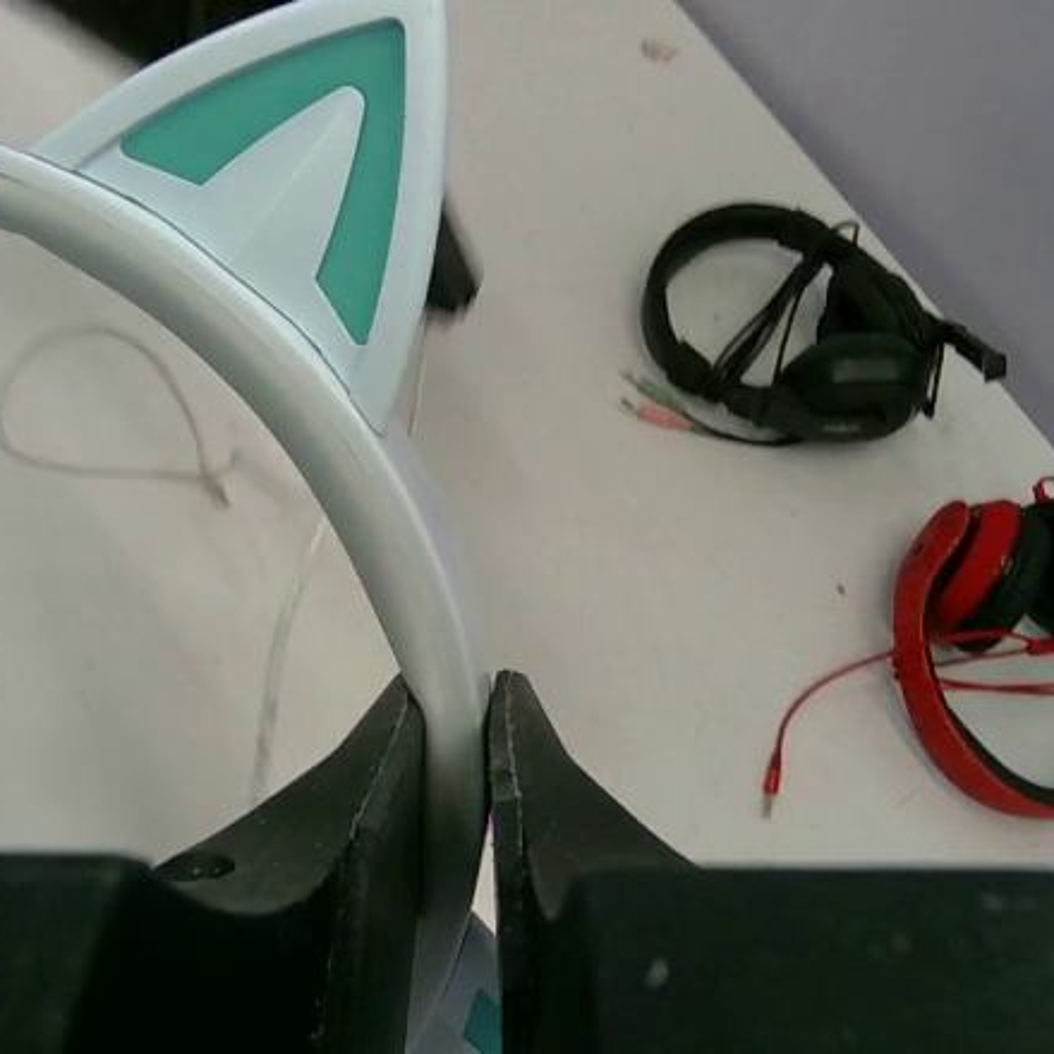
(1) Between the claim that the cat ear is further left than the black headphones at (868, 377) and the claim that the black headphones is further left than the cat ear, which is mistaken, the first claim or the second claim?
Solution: the second claim
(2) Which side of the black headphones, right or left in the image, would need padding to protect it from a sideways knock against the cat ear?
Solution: left
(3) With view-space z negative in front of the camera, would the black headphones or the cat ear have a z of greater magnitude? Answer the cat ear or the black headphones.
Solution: the black headphones
